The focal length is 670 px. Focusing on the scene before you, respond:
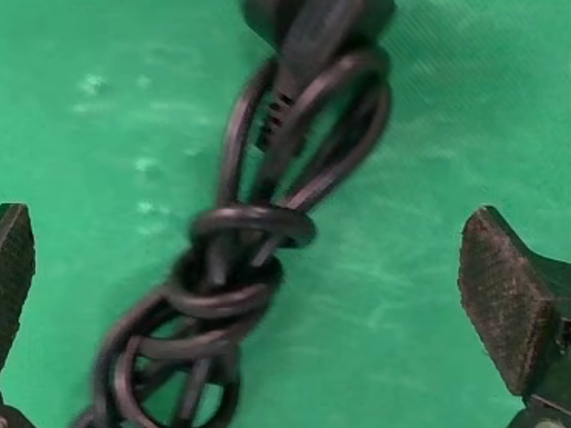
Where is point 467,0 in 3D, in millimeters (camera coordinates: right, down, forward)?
(53, -63, 204)

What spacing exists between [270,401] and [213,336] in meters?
0.051

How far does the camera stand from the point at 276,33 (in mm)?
178

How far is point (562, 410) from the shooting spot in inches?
3.70

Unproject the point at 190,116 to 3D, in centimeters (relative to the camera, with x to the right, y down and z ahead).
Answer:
(-3.1, -3.2, 21.4)

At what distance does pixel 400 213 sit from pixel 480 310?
0.243 ft

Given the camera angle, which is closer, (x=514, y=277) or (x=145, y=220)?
(x=514, y=277)

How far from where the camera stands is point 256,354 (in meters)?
0.239

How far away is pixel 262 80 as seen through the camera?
7.72 inches

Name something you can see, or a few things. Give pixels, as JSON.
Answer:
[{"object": "power cord", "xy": [247, 260]}]

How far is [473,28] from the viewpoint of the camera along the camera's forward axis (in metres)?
0.206

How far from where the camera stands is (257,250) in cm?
20.0

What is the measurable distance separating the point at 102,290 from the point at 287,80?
4.07 inches

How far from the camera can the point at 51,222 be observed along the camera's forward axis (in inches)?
8.88

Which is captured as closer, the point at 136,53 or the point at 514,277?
the point at 514,277

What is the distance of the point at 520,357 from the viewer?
5.23 inches

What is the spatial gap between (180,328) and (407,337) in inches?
3.07
